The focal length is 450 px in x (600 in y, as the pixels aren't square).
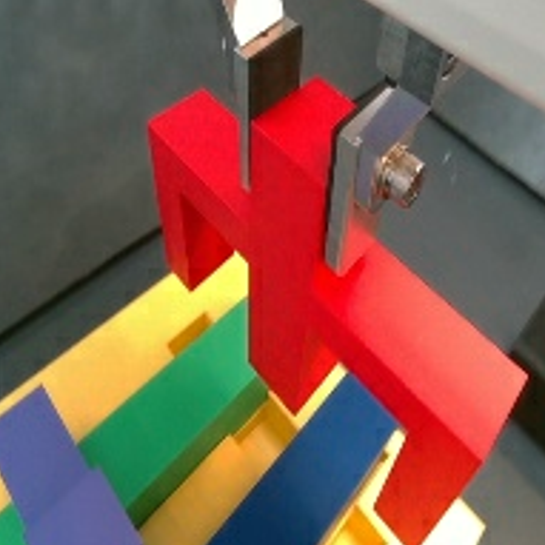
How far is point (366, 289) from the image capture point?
0.492 ft

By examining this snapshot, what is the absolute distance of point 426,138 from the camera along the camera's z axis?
0.552 m

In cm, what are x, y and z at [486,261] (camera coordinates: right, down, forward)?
(21.6, -0.9, 44.8)

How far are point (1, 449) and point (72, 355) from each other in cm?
8.0

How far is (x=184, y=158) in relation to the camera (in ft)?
0.589

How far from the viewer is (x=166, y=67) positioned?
413 mm

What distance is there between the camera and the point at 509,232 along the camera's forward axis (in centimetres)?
47.6

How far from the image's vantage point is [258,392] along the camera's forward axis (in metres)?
0.270

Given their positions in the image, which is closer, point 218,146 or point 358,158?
point 358,158

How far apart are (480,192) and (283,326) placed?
16.44 inches

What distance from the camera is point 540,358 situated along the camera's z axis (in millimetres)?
380

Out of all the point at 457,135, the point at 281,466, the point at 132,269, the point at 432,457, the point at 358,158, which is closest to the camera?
the point at 358,158

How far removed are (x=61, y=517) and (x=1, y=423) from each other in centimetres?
7.1

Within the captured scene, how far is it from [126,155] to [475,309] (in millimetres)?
332

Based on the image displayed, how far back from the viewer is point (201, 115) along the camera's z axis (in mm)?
193

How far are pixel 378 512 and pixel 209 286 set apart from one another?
7.08 inches

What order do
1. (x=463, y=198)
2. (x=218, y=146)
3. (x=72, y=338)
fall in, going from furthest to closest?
1. (x=463, y=198)
2. (x=72, y=338)
3. (x=218, y=146)

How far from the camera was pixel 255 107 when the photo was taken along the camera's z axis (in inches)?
5.44

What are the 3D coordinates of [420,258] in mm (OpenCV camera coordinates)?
(146, -10, 439)

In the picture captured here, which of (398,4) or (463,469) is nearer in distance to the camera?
(398,4)

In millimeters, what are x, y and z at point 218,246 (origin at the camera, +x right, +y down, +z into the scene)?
(-28, -10, 232)

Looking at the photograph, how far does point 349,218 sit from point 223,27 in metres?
0.055
